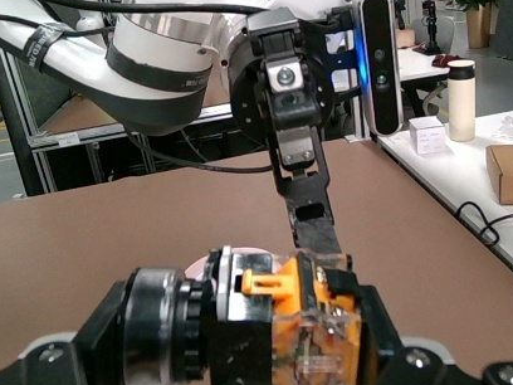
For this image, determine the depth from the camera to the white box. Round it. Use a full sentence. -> The range from the camera to the white box is 1.3 m.
